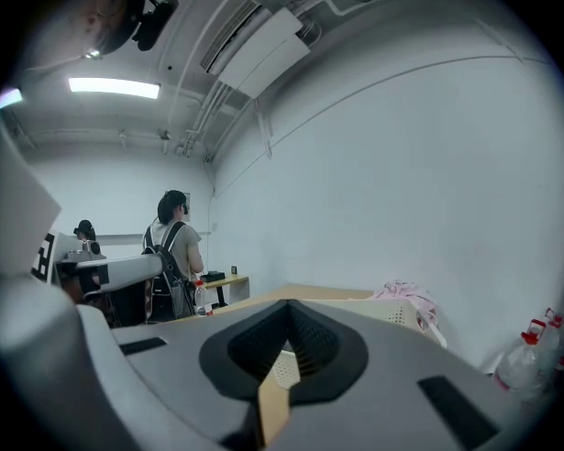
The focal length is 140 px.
For pixel (352, 265) versus pixel (201, 129), the deeper object is pixel (201, 129).
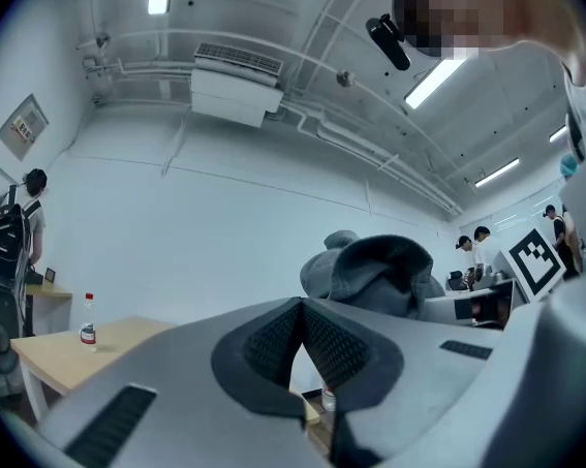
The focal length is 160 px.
For pixel (269, 289) versus the cloth at (374, 272), the deeper object is pixel (269, 289).
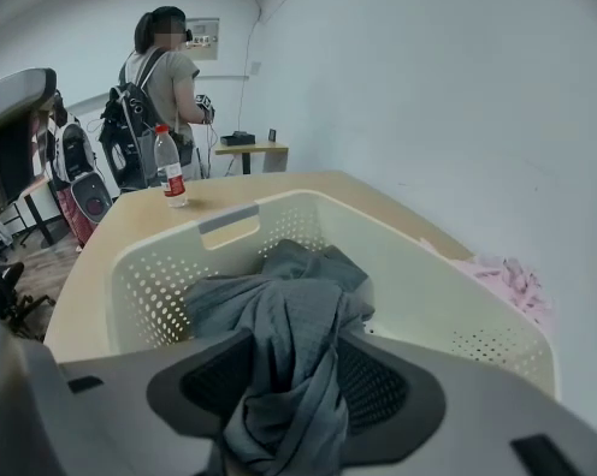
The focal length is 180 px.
For pixel (205, 150) versus pixel (159, 134), the deeper object is pixel (205, 150).
